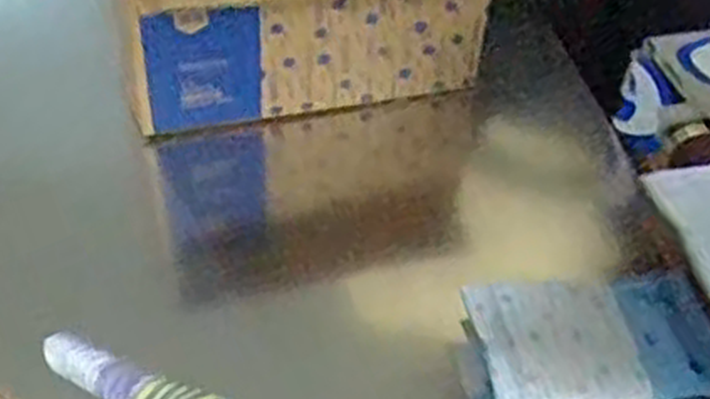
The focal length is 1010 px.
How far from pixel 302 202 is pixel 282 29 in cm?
16.2

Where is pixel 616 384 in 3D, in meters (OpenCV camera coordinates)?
(0.136, 0.097, 0.536)

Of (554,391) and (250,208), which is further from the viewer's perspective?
(250,208)

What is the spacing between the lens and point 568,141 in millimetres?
970

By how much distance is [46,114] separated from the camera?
3.130ft

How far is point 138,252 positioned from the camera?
3.348 feet

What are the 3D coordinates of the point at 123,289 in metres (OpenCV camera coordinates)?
(-0.239, 0.092, 1.024)

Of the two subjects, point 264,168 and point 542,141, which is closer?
point 264,168

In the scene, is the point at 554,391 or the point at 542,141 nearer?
the point at 554,391

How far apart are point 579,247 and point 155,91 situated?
517 millimetres

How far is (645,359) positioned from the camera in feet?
1.797

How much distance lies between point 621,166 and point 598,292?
181mm

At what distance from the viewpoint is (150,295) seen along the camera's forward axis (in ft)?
3.394

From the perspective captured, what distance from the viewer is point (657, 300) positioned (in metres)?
0.577

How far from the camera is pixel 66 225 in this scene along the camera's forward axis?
3.218ft

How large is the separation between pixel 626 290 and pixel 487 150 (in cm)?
46.0

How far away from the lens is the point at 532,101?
3.165 ft

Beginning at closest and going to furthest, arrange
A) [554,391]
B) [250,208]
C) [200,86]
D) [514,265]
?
[554,391], [200,86], [250,208], [514,265]

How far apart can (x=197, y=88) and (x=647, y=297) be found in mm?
315

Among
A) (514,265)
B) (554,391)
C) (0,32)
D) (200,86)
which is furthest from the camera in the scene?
(514,265)

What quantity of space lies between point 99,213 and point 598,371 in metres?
0.602

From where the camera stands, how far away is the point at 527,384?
533 mm

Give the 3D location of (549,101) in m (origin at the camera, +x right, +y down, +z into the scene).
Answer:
(0.177, -0.090, 0.944)
